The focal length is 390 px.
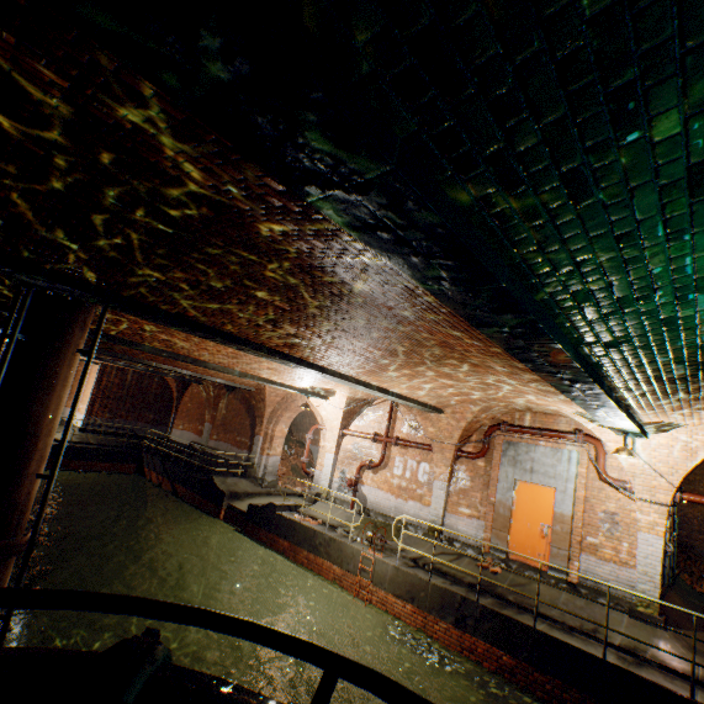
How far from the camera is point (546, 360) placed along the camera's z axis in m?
4.08

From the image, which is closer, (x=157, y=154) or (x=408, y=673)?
(x=157, y=154)

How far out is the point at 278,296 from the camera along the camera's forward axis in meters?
5.27

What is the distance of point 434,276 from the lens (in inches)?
104

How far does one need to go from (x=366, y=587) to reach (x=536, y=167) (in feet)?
38.1

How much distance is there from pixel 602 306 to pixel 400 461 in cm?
1151

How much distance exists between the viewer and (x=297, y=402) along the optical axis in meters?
18.3

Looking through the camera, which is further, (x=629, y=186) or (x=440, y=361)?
(x=440, y=361)

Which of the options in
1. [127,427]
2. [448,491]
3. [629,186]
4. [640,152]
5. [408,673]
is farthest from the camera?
[127,427]

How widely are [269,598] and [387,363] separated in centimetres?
1014

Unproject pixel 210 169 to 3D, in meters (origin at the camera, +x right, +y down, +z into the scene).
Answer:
(-0.89, -1.15, 2.53)

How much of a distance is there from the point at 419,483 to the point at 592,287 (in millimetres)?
11347

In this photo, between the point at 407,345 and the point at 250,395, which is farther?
the point at 250,395

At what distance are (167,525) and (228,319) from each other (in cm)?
1656

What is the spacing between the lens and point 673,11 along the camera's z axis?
49.8 inches

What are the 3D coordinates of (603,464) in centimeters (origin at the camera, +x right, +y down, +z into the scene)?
(634, 284, 982)

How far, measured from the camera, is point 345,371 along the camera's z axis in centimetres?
857

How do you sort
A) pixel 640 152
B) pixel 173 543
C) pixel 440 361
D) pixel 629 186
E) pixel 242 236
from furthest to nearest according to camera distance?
pixel 173 543 > pixel 440 361 > pixel 242 236 > pixel 629 186 > pixel 640 152

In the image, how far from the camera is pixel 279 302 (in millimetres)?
5501

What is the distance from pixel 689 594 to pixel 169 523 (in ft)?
66.6

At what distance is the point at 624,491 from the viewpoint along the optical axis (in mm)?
9239

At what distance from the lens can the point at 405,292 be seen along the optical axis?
149 inches

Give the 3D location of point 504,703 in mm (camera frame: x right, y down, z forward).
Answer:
(3178, 7313, 7966)
